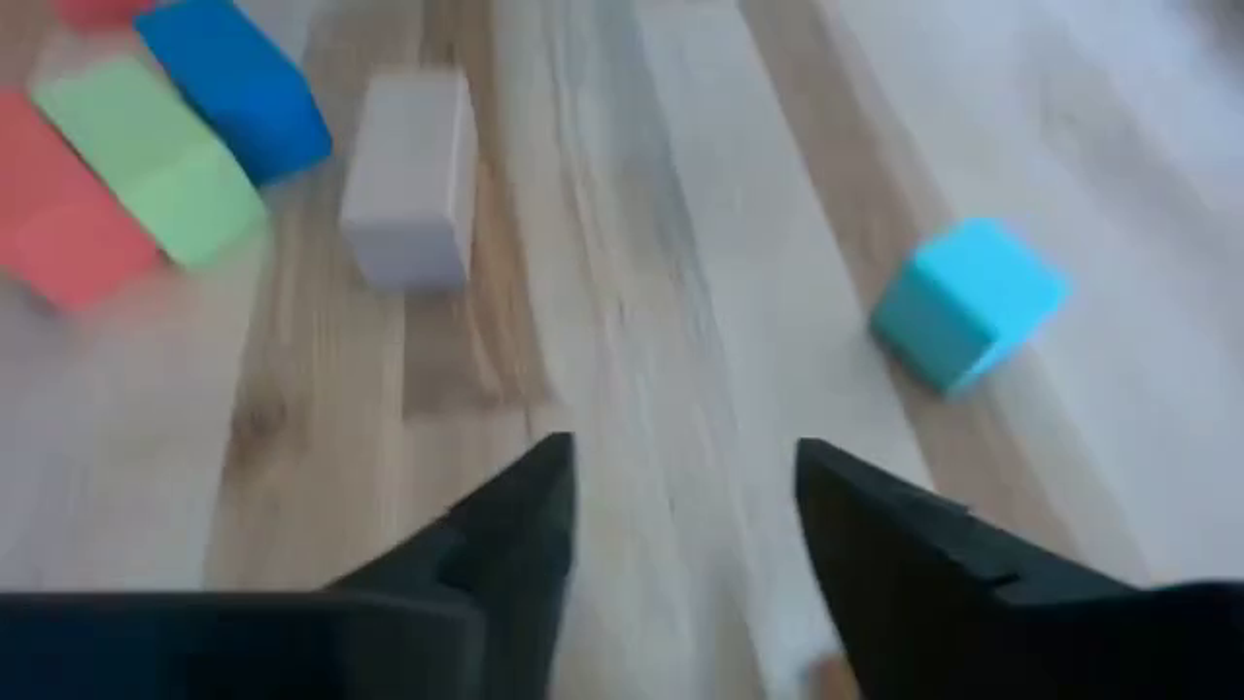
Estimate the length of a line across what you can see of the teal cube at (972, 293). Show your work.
Actual span ≈ 4.2 cm
Endpoints: (904, 362), (1023, 242)
Span in the image = √((1023 - 904)² + (362 - 242)²) = 169 px
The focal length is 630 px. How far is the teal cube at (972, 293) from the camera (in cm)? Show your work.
Depth = focal length × actual span / span in the image = 630 × 4.2 / 169 = 15.7 cm
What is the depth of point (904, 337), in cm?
17.3
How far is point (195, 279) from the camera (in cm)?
18.8
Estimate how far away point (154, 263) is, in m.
0.19
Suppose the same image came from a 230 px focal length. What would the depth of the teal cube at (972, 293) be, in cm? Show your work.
Depth = focal length × actual span / span in the image = 230 × 4.2 / 169 = 5.7 cm
